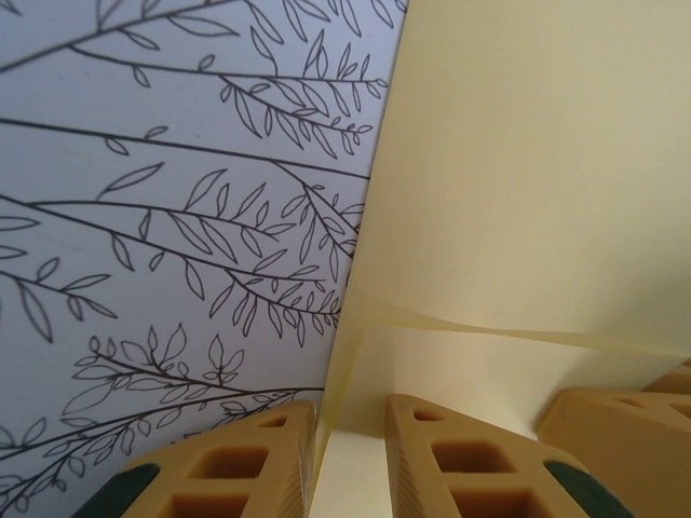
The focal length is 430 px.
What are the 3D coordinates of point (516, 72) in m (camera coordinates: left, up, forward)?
(-0.036, 0.038, 0.086)

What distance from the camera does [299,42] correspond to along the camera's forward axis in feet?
0.212

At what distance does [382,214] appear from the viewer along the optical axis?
0.275ft

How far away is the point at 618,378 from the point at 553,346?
24mm

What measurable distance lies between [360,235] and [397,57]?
0.033 metres

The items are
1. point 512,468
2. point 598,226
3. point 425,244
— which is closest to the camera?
point 512,468

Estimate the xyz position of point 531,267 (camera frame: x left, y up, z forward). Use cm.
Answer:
(-4.8, -0.2, 10.6)

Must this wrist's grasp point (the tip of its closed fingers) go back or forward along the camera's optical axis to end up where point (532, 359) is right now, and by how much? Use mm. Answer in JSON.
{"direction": "forward", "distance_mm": 23}

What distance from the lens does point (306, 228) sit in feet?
0.252

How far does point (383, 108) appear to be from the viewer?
0.078 m

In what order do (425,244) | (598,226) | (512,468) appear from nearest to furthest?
(512,468) < (425,244) < (598,226)

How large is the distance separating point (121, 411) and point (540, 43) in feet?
0.342

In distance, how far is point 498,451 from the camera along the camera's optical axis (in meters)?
0.069

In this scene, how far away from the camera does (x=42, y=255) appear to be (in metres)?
0.054

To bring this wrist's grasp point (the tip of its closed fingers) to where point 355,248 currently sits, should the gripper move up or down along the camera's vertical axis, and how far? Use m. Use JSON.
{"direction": "up", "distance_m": 0.037}

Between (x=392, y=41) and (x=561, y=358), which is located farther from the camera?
(x=561, y=358)

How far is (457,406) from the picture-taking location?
111 millimetres

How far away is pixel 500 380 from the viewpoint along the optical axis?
114 mm

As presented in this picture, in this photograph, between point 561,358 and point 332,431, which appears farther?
point 561,358

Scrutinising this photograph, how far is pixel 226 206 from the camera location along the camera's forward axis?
2.63 inches

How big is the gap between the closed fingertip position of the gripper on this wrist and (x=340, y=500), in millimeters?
30

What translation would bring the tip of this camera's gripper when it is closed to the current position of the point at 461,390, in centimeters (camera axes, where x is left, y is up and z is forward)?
(-2.9, 0.1, 1.6)

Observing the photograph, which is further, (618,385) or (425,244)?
(618,385)

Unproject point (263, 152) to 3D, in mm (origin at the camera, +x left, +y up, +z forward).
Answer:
(12, 17, 67)

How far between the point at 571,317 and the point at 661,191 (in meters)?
0.043

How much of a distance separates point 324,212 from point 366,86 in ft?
0.076

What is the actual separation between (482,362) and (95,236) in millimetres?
92
